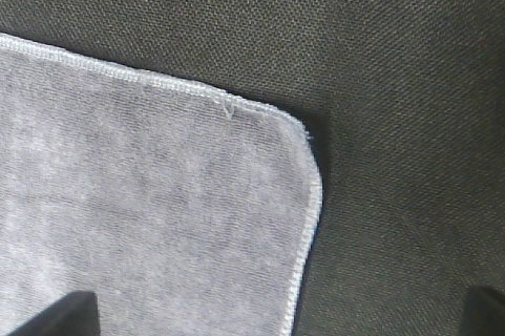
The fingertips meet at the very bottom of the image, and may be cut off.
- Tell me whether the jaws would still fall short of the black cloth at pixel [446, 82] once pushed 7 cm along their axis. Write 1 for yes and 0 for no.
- 1
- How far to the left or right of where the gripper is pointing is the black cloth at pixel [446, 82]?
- 7.6 cm to the right
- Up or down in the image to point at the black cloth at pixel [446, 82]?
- Up
